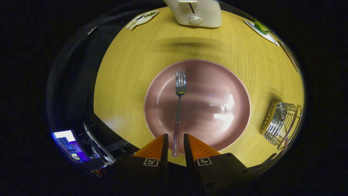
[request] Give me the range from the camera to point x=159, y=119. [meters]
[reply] Around 0.199 m
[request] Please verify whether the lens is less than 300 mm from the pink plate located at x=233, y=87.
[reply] Yes
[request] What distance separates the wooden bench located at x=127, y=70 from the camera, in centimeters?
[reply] Around 23.4 cm
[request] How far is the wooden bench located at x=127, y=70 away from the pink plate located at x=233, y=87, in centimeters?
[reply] Around 28.8 cm
